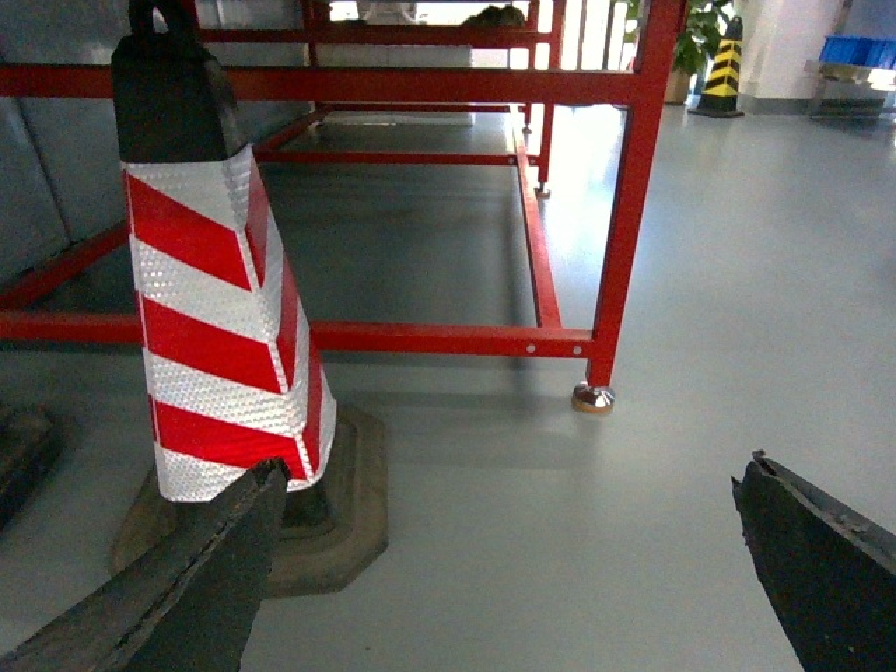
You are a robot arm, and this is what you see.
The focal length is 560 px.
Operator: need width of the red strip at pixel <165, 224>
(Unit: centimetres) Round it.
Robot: Around 5 cm
